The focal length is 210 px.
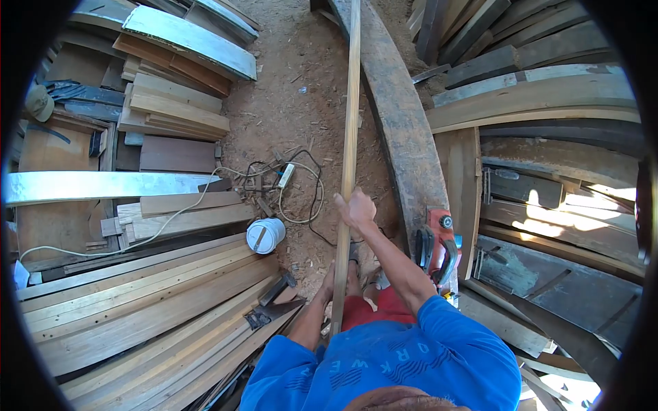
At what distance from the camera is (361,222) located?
504 mm

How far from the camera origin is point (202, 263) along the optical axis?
87.0 centimetres

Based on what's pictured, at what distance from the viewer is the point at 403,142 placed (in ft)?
2.19

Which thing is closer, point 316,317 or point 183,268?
point 316,317

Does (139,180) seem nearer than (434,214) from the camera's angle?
No

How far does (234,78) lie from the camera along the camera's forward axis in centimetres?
130.8

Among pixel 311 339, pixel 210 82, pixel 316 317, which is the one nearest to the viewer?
pixel 311 339

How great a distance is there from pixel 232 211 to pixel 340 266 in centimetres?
89.0

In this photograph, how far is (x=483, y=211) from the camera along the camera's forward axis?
831mm

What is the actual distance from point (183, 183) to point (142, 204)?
359mm

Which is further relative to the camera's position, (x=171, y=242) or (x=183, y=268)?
(x=171, y=242)

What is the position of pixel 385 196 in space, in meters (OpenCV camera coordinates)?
(0.345, -0.077, 1.265)

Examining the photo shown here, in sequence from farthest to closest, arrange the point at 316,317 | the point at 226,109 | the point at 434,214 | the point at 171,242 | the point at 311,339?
the point at 226,109, the point at 171,242, the point at 434,214, the point at 316,317, the point at 311,339

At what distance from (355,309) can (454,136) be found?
0.93m

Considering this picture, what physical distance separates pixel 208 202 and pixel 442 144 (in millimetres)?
1358

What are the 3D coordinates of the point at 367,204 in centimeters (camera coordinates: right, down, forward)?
(9.7, -1.2, 54.0)

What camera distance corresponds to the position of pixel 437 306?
1.077 feet

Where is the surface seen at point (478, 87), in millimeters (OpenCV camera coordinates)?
(703, -574, 683)

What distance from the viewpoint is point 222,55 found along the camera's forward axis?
3.445 ft

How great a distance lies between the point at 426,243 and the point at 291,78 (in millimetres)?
1407

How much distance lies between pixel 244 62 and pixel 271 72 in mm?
236

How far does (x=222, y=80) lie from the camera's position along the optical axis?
48.06 inches

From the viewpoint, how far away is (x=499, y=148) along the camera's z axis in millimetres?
703
